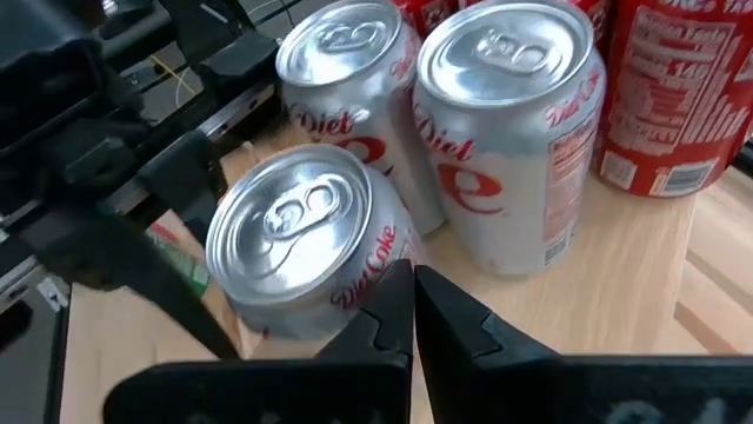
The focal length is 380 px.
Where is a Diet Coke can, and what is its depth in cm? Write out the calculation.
Position in the image: (312, 230)
Opposite edges: (231, 301), (385, 178)
Size in pixels = √((385 - 231)² + (301 - 178)²) = 197 px
Actual size ≈ 6.0 cm
Distance from the camera = focal length × actual size / size in pixels = 380 × 6.0 / 197 = 11.6 cm
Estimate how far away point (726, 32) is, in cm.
12.6
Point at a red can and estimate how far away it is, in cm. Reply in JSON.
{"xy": [675, 118], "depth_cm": 16.1}
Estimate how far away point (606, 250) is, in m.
0.198
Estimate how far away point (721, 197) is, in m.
0.331
